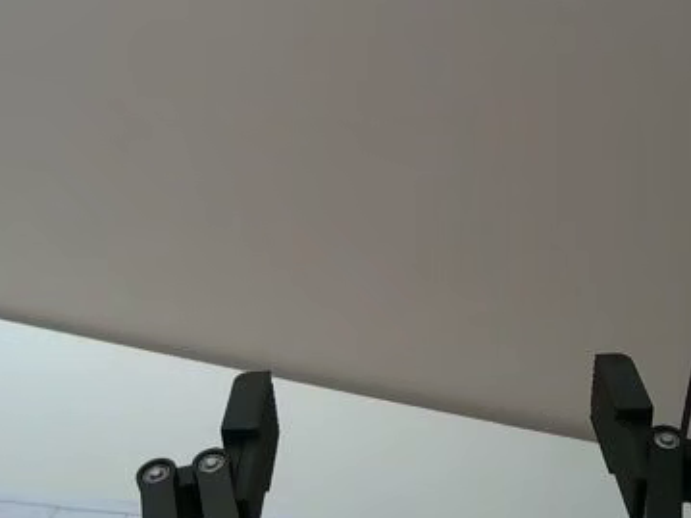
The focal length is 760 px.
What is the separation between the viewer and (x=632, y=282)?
0.408 m

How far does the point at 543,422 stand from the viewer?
0.477m

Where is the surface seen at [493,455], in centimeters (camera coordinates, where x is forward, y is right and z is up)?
(45.0, 8.8, -11.5)

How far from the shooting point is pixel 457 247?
44.0 cm

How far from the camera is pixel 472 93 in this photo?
39.1cm

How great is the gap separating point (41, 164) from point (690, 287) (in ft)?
1.389

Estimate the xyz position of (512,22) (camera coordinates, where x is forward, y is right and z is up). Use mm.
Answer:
(365, 84, 118)

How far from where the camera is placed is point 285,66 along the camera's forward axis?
0.425 metres

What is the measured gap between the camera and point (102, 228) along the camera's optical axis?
53.8 centimetres

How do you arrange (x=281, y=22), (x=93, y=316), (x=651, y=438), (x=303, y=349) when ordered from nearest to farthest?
(x=651, y=438) < (x=281, y=22) < (x=303, y=349) < (x=93, y=316)

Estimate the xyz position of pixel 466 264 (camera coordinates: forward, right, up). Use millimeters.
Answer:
(443, 72, -3)

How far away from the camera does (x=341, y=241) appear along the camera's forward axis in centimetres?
46.9

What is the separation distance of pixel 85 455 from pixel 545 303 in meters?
0.282

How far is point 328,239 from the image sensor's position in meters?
0.472

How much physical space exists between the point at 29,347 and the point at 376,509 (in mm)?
274

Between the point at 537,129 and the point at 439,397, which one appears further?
the point at 439,397

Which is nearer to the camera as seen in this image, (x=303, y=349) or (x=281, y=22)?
(x=281, y=22)

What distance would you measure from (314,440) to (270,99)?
0.675ft

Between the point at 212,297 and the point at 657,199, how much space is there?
0.298 metres

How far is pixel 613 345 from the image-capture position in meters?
0.433

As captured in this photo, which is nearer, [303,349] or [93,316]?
[303,349]

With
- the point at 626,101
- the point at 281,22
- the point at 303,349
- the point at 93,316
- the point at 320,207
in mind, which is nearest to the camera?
the point at 626,101

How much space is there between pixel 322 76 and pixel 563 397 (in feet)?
0.792
